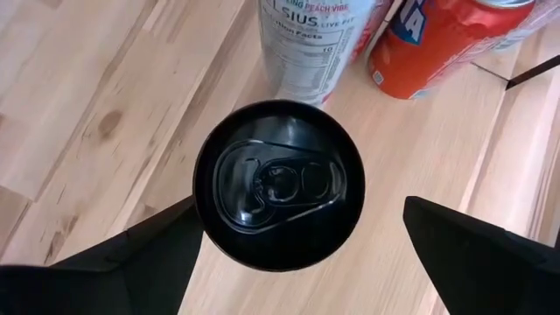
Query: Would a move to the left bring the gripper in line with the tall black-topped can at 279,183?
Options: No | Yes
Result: Yes
